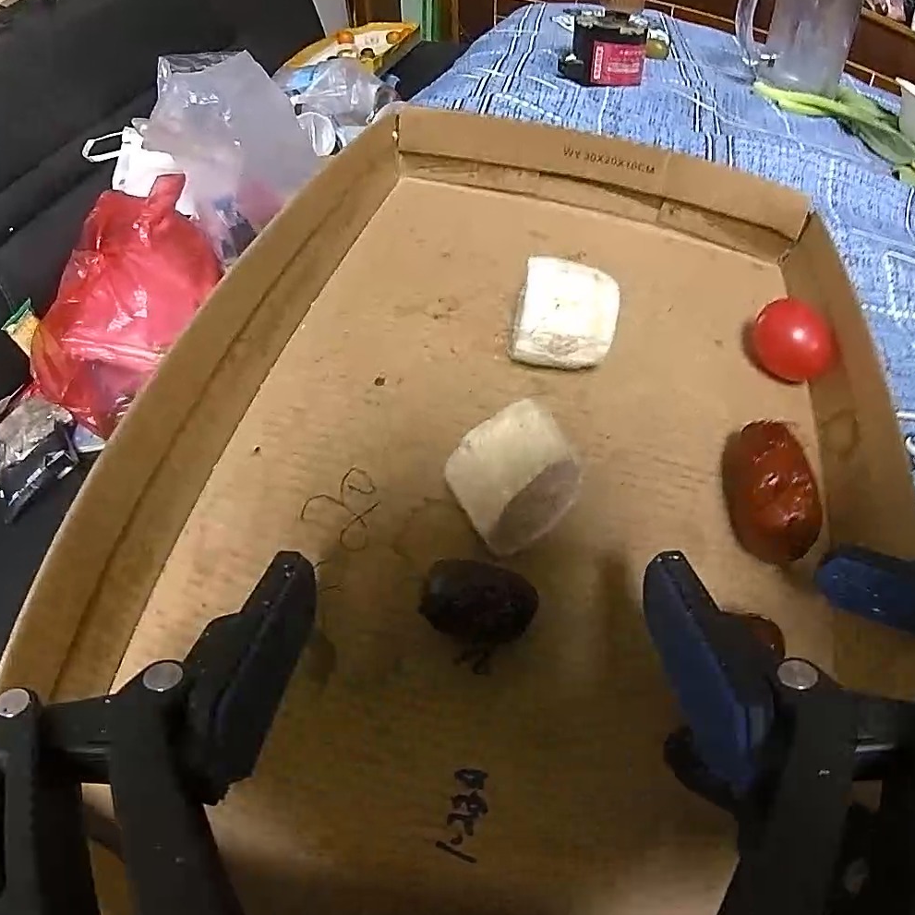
Input: Give me the width of the beige chunk at column 511, row 477, please.
Output: 0.030 metres
Input: Depth comparison between the beige chunk at column 511, row 477 and the white chunk at column 563, row 311: which is farther?
Output: the white chunk
Input: Where along the depth axis is the shallow cardboard tray, counting from the camera?
Output: 0.235 metres
Input: How far back from the lens is the larger red date at column 771, row 489?
Output: 0.139 metres
Input: What is the depth value of the jar?
Output: 0.351 metres
Input: Which is the more distant of the dark dried date at column 478, row 599 and the tomato?
Output: the tomato
